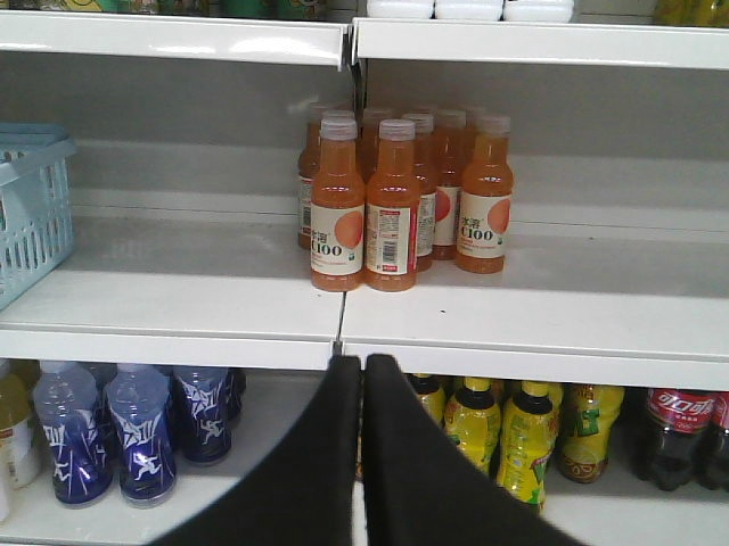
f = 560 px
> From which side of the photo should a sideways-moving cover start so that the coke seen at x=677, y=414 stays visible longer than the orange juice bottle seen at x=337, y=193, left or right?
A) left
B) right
A
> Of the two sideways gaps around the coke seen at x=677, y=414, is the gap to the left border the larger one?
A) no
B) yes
B
